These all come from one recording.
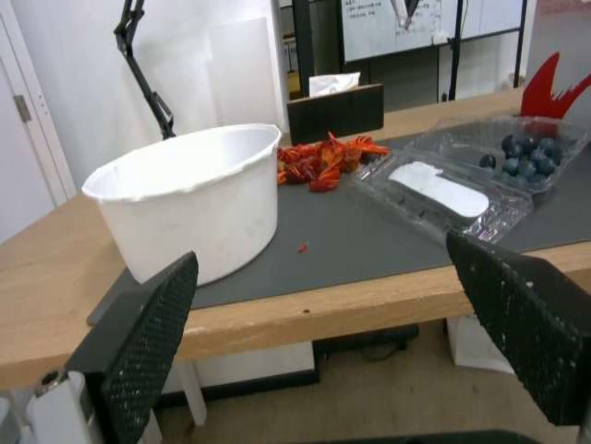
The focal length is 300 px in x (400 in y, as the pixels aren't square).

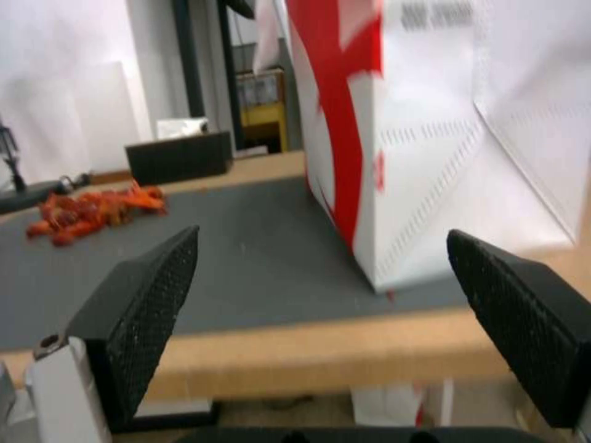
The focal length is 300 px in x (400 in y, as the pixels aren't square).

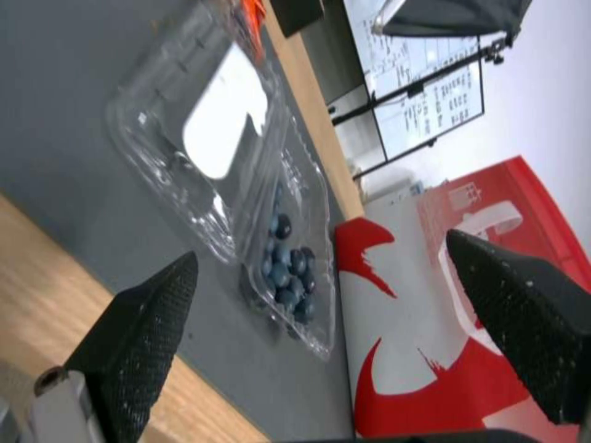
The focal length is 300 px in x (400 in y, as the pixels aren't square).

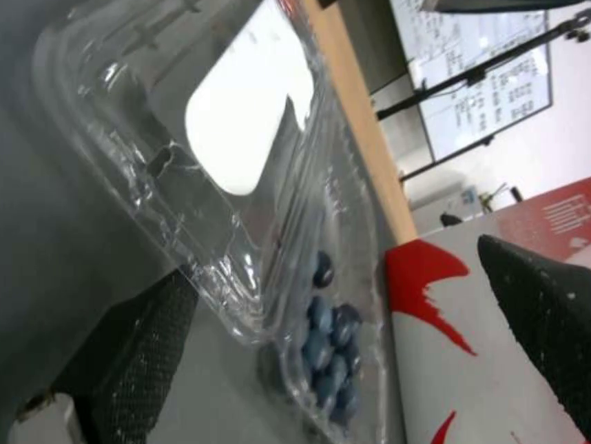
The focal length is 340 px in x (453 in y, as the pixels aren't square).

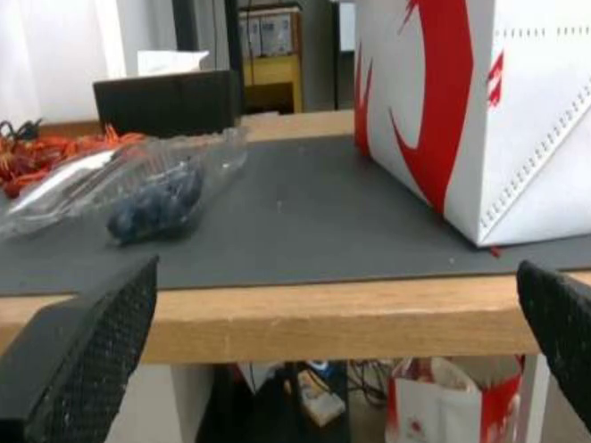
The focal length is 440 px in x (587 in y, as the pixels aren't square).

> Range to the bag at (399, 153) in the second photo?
The bag at (399, 153) in the second photo sits 0.225 metres from the camera.
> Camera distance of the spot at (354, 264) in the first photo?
Looking through the camera, the spot at (354, 264) in the first photo is about 0.305 metres away.
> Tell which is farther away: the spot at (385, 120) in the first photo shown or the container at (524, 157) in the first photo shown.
Ranking the spot at (385, 120) in the first photo shown and the container at (524, 157) in the first photo shown by depth, the farther comes out as the spot at (385, 120) in the first photo shown.
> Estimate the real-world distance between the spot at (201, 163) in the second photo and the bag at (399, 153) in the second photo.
Taking depth into account, the spot at (201, 163) in the second photo and the bag at (399, 153) in the second photo are 0.567 metres apart.
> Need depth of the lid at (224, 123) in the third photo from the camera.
Measured from the camera, the lid at (224, 123) in the third photo is 0.214 metres away.
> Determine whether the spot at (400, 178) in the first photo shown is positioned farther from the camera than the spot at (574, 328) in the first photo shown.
Yes.
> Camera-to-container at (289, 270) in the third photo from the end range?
From the lens, the container at (289, 270) in the third photo from the end is about 0.264 metres away.
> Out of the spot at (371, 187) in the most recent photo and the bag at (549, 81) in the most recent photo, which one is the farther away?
Of the spot at (371, 187) in the most recent photo and the bag at (549, 81) in the most recent photo, the one with the larger depth is the spot at (371, 187) in the most recent photo.
